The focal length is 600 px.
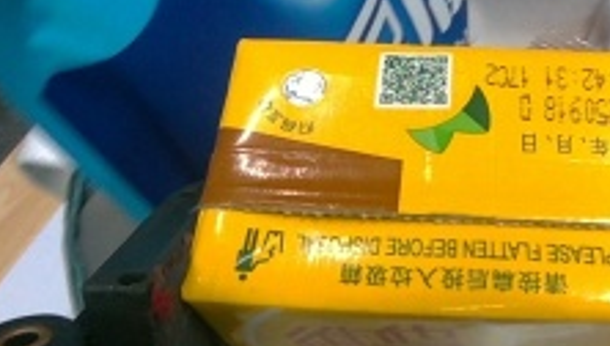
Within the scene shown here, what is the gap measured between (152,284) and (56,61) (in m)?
0.052

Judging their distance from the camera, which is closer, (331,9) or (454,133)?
(454,133)

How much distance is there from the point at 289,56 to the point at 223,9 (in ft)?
0.154

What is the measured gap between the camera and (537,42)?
283mm

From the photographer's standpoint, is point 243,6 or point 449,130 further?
point 243,6

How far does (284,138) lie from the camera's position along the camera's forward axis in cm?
8.2

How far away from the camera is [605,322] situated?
0.212 ft

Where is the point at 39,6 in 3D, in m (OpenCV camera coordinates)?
(-0.042, -0.026, 0.101)

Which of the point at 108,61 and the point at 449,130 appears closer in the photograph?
the point at 449,130

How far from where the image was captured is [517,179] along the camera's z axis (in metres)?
0.073

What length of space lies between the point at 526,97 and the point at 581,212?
0.060 feet

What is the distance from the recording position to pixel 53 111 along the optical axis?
106 mm

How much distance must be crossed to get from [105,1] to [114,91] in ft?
0.051

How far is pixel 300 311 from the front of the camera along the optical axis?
0.072 m

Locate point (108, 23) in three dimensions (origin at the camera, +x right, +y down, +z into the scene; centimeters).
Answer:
(-3.4, -2.6, 11.0)

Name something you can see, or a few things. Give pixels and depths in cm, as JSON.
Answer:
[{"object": "carton", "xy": [457, 210], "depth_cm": 7.3}, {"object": "pouch", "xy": [138, 4], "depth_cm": 11.4}]

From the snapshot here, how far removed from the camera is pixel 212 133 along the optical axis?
5.12 inches

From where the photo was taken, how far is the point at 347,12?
0.164m
